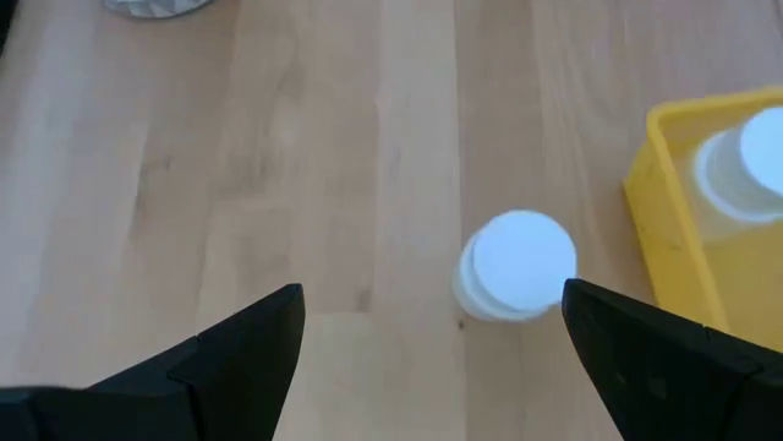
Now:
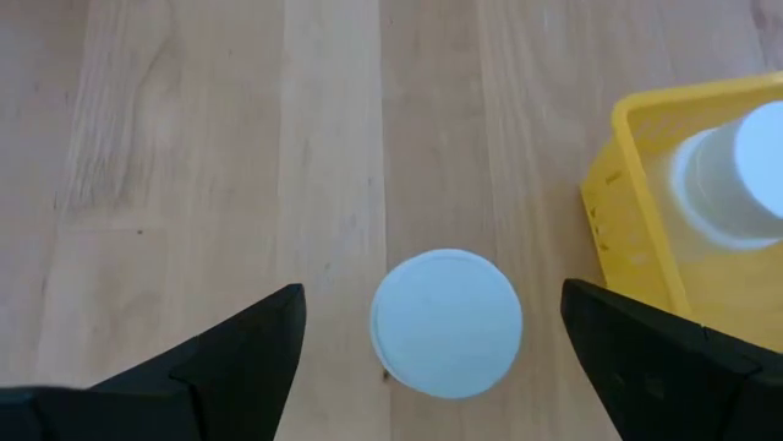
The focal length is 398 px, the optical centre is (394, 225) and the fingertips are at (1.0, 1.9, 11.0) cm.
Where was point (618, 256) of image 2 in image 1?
[654, 236]
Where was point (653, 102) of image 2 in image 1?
[679, 109]
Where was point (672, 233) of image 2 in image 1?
[697, 216]
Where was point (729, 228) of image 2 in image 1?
[742, 208]
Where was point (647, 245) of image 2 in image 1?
[677, 227]
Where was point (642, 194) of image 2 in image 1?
[672, 185]
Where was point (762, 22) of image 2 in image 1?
out of view
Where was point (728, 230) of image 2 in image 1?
[742, 210]
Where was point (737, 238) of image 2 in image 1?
[750, 216]
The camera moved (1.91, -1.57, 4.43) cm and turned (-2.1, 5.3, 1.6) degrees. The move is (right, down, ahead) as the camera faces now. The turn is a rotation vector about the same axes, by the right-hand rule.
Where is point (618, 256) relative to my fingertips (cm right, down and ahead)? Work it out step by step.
In image 1: (654, 236)
Lens distortion: small
Corrected for the turn = (654, 236) rotated by (2.1, -5.3, -1.6) degrees = (604, 215)
Shift in y = 215 - 256 = -41 px
Pixels from centre = 215 - 225 = -10 px
Depth = (focal length * move down - pixels from centre * move ahead) / shift = (398 * (-1.57) - (-10) * 4.43) / (-41) = (-624.86 - (-44.3)) / (-41) = -580.56 / (-41) = 14.2 cm
Right of the camera = (x - centre x) * depth / focal length = (618 - 394) * 14.2 / 398 = 8.0 cm
Down from the camera = (y - centre y) * depth / focal length = (256 - 225) * 14.2 / 398 = 1.1 cm
Offset = (right, down, depth) - fingertips = (8.0, 1.1, 14.2) - (1.0, 1.9, 11.0) = (7.0, -0.8, 3.2) cm
Between the fingers? no
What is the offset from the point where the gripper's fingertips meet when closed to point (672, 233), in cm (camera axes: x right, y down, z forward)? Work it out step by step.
In image 1: (697, 216)
Lens distortion: small
Corrected for the turn = (697, 216) rotated by (2.1, -5.3, -1.6) degrees = (642, 195)
Shift in y = 195 - 233 = -38 px
Pixels from centre = 195 - 225 = -30 px
Depth = (focal length * move down - pixels from centre * move ahead) / shift = (398 * (-1.57) - (-30) * 4.43) / (-38) = (-624.86 - (-132.9)) / (-38) = -491.96 / (-38) = 12.9 cm
Right of the camera = (x - centre x) * depth / focal length = (672 - 394) * 12.9 / 398 = 9.0 cm
Down from the camera = (y - centre y) * depth / focal length = (233 - 225) * 12.9 / 398 = 0.3 cm
Offset = (right, down, depth) - fingertips = (9.0, 0.3, 12.9) - (1.0, 1.9, 11.0) = (8.0, -1.6, 1.9) cm
Between the fingers? no
